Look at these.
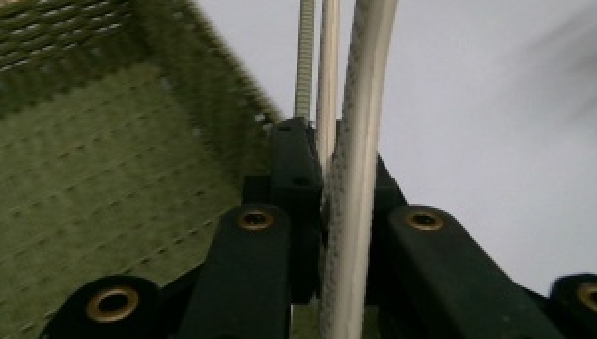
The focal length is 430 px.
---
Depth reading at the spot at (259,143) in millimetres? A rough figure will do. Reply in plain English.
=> The camera is 247mm from the spot at (259,143).
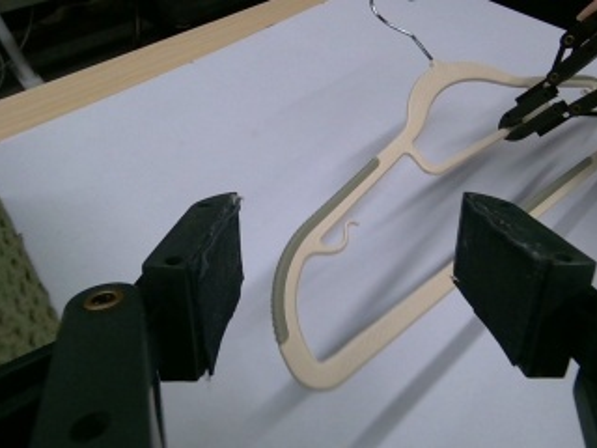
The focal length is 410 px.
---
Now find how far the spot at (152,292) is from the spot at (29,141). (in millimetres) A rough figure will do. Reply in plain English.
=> ~376mm
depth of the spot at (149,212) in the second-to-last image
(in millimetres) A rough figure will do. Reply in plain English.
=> Around 295mm.
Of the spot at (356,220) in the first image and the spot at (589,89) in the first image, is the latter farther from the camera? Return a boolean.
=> True
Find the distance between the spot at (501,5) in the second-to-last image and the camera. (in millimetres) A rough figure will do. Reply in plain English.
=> Close to 475mm.
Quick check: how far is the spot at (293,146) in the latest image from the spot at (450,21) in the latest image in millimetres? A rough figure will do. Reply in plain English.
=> ~313mm
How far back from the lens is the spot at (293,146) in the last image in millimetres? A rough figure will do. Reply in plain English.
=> 361mm or so.
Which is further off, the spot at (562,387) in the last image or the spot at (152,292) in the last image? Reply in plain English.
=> The spot at (562,387) in the last image is further.
